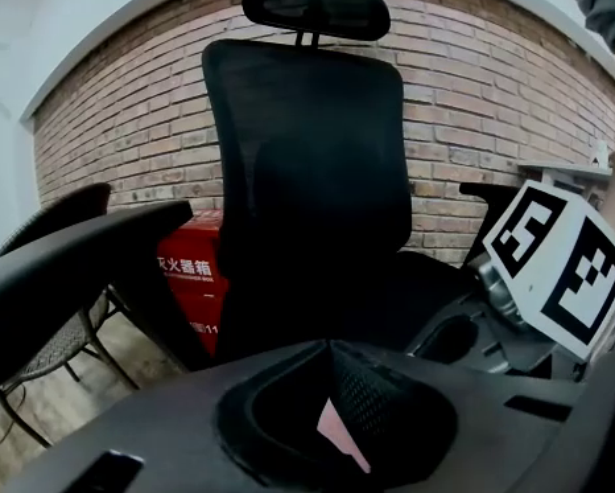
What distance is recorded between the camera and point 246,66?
0.356 m

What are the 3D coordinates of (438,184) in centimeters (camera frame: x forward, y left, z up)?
(55.9, -43.0, 20.6)

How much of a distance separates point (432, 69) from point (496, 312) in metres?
0.746

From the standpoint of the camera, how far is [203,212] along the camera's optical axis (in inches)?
25.44

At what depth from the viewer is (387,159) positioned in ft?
1.459

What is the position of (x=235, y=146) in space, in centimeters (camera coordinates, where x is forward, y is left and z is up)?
(36.3, 14.5, 19.8)

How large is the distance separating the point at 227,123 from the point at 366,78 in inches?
15.12

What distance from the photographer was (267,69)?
37.2 centimetres

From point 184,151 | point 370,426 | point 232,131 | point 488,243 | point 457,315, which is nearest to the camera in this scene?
point 370,426

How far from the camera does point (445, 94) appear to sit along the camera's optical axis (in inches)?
17.90

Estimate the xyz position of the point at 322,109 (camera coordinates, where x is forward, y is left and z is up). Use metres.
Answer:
(0.410, -0.031, 0.322)

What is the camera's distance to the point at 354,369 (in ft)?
0.266

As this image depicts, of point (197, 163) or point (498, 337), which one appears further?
point (197, 163)

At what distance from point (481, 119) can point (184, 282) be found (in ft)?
3.650

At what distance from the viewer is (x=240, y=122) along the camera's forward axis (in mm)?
370

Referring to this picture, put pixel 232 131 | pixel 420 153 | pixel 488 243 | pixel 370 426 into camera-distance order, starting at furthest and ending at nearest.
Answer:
1. pixel 420 153
2. pixel 232 131
3. pixel 488 243
4. pixel 370 426

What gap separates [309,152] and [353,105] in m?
0.184

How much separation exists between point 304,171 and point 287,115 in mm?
136

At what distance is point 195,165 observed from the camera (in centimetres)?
64.8

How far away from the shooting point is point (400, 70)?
0.456m

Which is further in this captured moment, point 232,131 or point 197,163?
point 197,163

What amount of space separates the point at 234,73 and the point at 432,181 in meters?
0.637

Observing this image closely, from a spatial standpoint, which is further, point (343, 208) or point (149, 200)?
point (149, 200)
